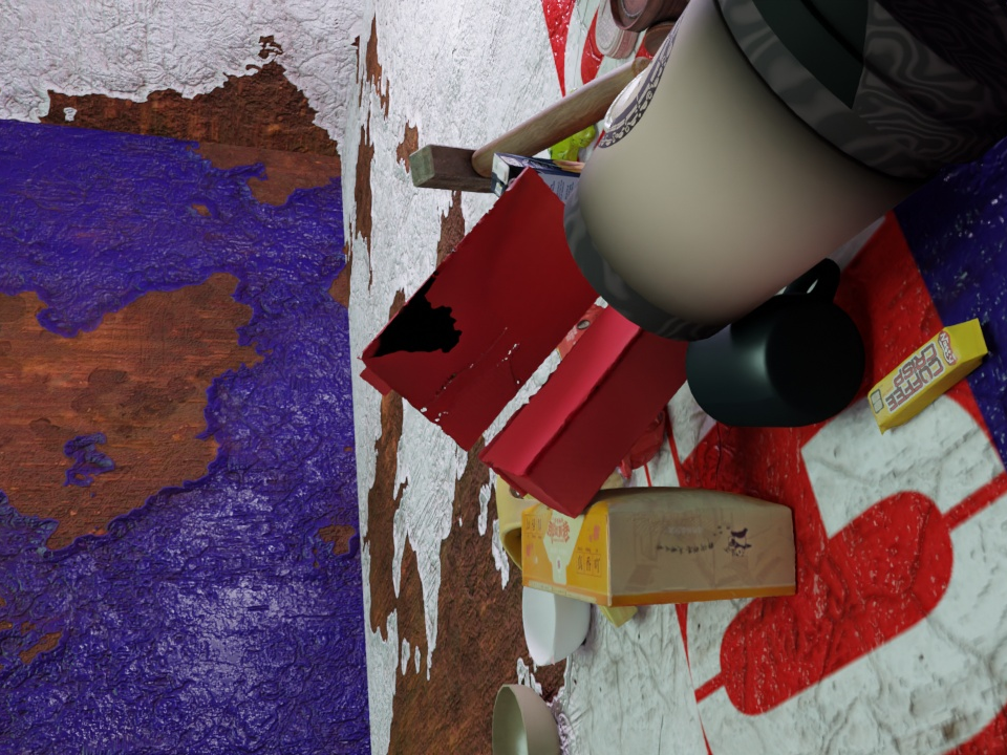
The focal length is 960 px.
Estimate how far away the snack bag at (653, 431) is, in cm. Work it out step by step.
Edge pixels: (580, 320), (650, 460)
Actual size across the line of sight: about 14.8 cm
Size in the image = sqrt((650 - 580)^2 + (460 - 320)^2) = 157 px
Distance from the camera = focal length * actual size / size in the image = 960 * 14.8 / 157 = 90.5 cm
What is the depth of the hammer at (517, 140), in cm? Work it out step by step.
Edge pixels: (409, 165), (649, 62)
Actual size across the line of sight: about 26.8 cm
Size in the image = sqrt((649 - 409)^2 + (165 - 62)^2) = 261 px
Distance from the camera = focal length * actual size / size in the image = 960 * 26.8 / 261 = 98.6 cm
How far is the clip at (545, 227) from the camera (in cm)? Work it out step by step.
Edge pixels: (554, 202), (554, 249)
Actual size across the line of sight: about 5.4 cm
Size in the image = 249 - 202 = 47 px
Distance from the camera = focal length * actual size / size in the image = 960 * 5.4 / 47 = 110.3 cm
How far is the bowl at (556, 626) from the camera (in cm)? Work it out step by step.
Edge pixels: (541, 590), (541, 666)
Actual size across the line of sight: about 8.3 cm
Size in the image = 666 - 590 = 76 px
Distance from the camera = focal length * actual size / size in the image = 960 * 8.3 / 76 = 104.8 cm
